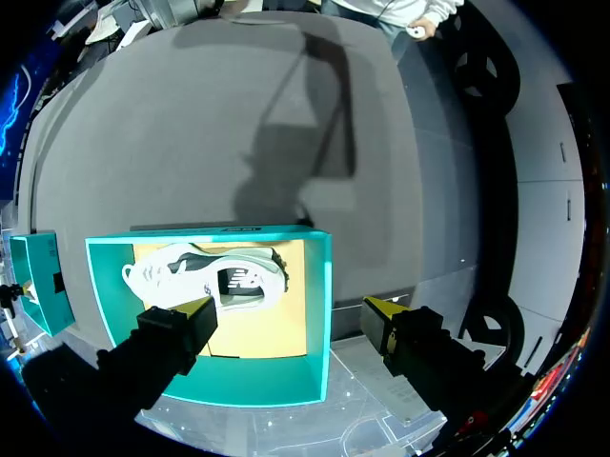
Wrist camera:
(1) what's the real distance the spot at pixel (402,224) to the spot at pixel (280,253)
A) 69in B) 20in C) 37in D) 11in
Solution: D)
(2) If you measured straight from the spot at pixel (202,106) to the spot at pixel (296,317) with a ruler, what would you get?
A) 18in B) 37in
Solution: A)
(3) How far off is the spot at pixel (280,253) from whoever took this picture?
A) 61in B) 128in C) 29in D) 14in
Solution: D)
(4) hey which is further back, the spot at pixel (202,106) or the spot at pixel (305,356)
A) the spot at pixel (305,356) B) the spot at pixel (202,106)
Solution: A)
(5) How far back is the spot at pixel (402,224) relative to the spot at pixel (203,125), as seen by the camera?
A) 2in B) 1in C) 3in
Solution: C)
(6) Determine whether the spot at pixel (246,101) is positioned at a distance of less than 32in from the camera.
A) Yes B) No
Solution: A)
